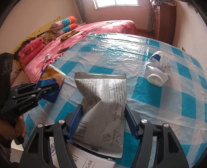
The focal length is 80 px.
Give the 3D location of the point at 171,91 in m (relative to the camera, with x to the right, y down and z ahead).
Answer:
(0.139, 0.011, 0.122)

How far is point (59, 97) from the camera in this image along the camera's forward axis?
6.38 inches

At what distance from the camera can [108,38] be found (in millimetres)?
294

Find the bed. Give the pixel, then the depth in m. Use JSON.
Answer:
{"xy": [110, 25], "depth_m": 0.814}

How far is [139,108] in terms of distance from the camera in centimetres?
12.0

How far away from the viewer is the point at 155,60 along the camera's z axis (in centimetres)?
15.0

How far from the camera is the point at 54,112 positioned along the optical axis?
0.142m

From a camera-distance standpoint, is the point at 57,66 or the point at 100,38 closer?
the point at 57,66

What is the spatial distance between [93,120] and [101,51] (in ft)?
0.699

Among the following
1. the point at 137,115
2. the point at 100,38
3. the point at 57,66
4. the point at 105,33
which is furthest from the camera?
the point at 105,33

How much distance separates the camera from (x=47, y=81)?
0.139 m

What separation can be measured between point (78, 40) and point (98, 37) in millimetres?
519

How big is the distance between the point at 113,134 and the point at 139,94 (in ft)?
0.273

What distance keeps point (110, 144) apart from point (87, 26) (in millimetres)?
1636

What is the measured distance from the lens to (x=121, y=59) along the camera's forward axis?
0.648ft

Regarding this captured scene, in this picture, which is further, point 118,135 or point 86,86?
point 86,86

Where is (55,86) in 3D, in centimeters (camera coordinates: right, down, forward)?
(-10.6, 0.2, 15.1)

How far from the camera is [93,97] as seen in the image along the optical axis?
0.105 m
